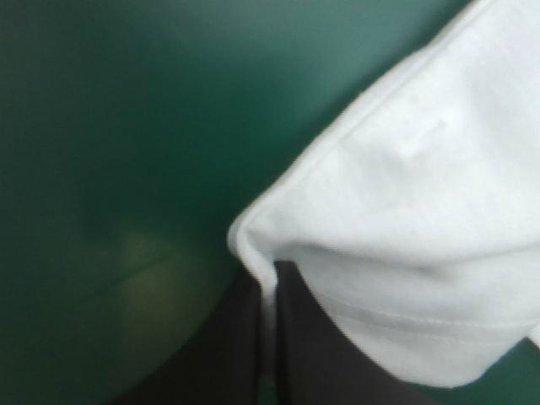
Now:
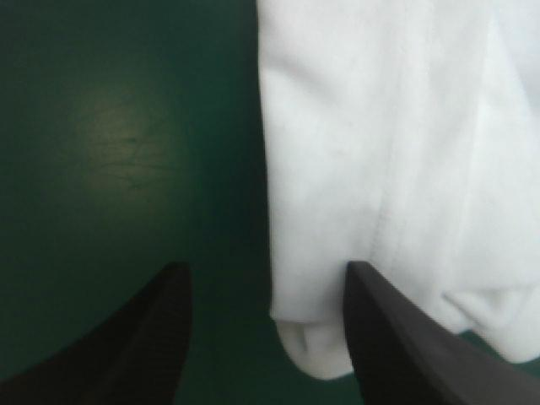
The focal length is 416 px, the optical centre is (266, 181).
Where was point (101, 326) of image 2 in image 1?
on the gripper
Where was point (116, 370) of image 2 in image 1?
on the gripper
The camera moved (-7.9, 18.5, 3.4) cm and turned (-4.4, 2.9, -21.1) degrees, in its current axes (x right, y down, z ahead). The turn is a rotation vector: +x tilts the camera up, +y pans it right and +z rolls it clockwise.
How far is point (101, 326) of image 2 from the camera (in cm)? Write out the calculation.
In image 1: it moves with the camera, so can't triangulate
Depth by eye ≈ 8.3 cm
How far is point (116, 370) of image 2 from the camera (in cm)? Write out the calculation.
In image 1: it moves with the camera, so can't triangulate
Depth by eye ≈ 6.7 cm
